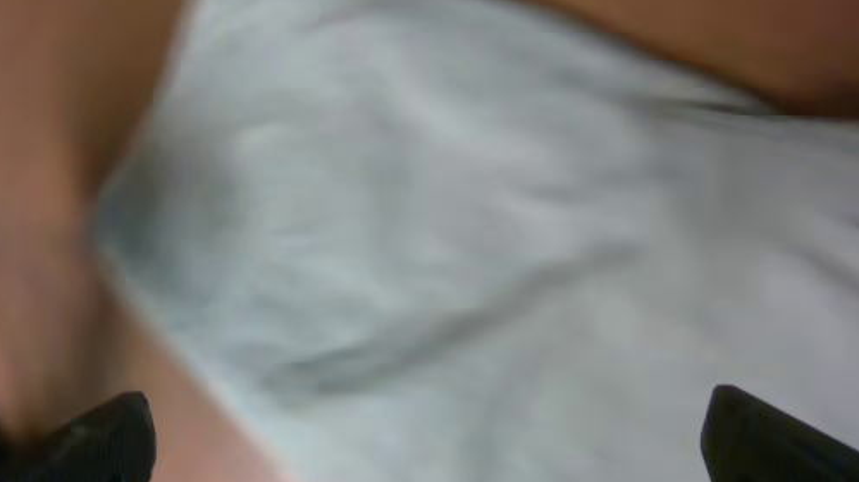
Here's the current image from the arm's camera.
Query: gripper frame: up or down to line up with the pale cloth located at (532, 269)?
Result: down
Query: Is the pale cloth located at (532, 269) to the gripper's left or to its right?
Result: right
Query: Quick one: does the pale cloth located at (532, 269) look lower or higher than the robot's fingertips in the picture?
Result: higher
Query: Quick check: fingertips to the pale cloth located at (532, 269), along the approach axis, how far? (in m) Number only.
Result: 0.164
